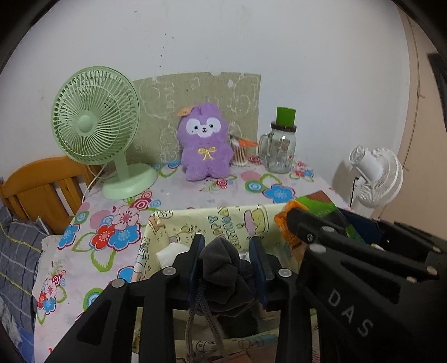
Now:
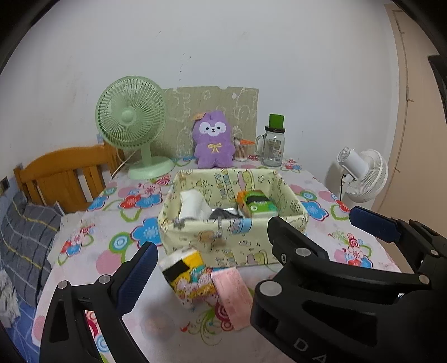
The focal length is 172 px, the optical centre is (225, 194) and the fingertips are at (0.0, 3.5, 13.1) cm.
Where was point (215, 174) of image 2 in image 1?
[210, 217]
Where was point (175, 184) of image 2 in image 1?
[148, 236]
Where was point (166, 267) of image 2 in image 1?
out of view
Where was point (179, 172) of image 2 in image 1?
[153, 216]
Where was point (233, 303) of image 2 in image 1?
out of view
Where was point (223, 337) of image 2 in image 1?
out of view
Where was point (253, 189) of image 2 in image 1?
[267, 231]
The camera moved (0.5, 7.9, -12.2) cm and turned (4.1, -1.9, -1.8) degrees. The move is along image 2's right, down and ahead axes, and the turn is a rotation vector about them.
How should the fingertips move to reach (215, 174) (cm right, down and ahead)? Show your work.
Match in image 1: (210, 217)
Lens distortion: small
With the camera's turn undone = (210, 217) rotated by (-4.1, 1.9, 1.8) degrees = (215, 229)
Disparity in y = 229 − 174 = 55 px
Pixels from centre = 229 − 194 = 35 px
Depth = (focal length × move down − pixels from centre × move ahead) ÷ disparity = (172 × 7.9 − 35 × (-12.2)) ÷ 55 = (1358.8 − (-427)) ÷ 55 = 1785.8 ÷ 55 = 32.5 cm
Right of the camera = (x − centre x) × depth ÷ focal length = (215 − 225) × 32.5 ÷ 172 = -1.9 cm
Down from the camera = (y − centre y) × depth ÷ focal length = (174 − 194) × 32.5 ÷ 172 = -3.8 cm
From the fingertips = (right, down, depth) − fingertips = (-1.9, -3.8, 32.5) − (0.0, 3.5, 13.1) = (-1.9, -7.3, 19.4) cm
Between the fingers? no
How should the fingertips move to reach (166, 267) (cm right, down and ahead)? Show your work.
Match in image 1: out of view, so can't triangulate
Depth by eye ≈ 17.0 cm
Right of the camera ≈ -6.5 cm
Down from the camera ≈ 8.0 cm
From the fingertips = (right, down, depth) − fingertips = (-6.5, 8.0, 17.0) − (0.0, 3.5, 13.1) = (-6.5, 4.5, 3.9) cm
Between the fingers? no
